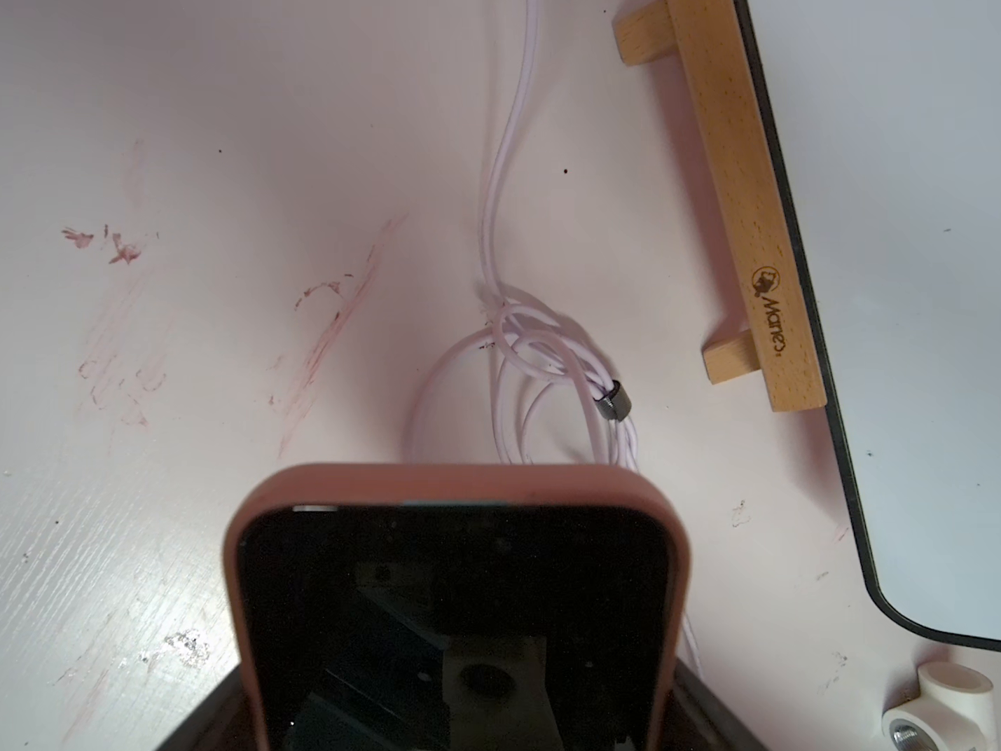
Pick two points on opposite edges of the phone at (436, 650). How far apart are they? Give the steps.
Actual size ≈ 7.2 cm
Edge pixels: (239, 650), (673, 650)
Apparent size = 673 - 239 = 434 px
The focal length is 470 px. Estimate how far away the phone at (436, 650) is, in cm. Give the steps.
Depth = focal length · actual size / apparent size = 470 · 7.2 / 434 = 7.8 cm
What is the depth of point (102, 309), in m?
0.181
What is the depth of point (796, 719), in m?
0.300
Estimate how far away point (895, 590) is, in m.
0.226
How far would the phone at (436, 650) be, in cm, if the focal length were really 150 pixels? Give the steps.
Depth = focal length · actual size / apparent size = 150 · 7.2 / 434 = 2.5 cm
